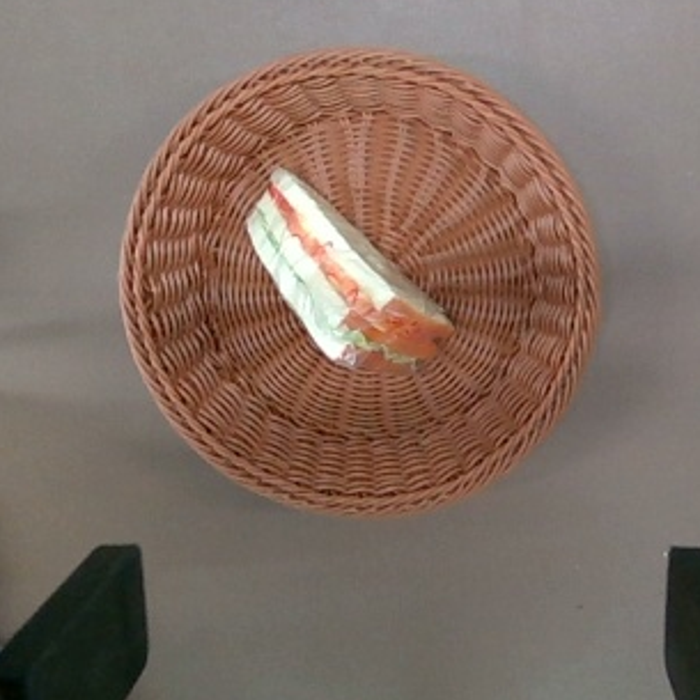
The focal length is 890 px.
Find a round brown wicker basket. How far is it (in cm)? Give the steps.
Pixel: (198, 379)
Edges: (149, 389), (570, 178)
Span in pixels = √((570 - 149)² + (389 - 178)²) = 471 px
Real span ≈ 29.2 cm
Distance = focal length × real span / span in pixels = 890 × 29.2 / 471 = 55.2 cm
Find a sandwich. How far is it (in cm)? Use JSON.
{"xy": [340, 276], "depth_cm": 49.2}
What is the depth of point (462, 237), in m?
0.586
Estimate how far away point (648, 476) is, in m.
0.632
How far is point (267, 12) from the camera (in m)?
0.566
